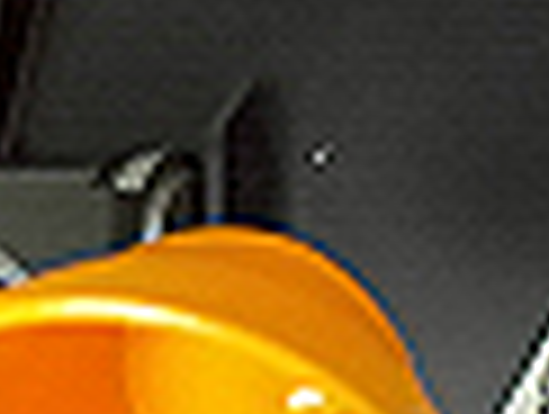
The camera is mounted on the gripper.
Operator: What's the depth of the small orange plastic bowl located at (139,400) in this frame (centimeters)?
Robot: 18.3cm
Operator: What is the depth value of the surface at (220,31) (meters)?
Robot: 0.526m
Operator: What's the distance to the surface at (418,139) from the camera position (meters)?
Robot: 0.434m
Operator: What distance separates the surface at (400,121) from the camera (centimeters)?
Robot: 43.9cm
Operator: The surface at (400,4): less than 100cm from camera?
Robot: Yep
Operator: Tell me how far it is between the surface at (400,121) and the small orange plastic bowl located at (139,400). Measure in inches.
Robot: 11.3in
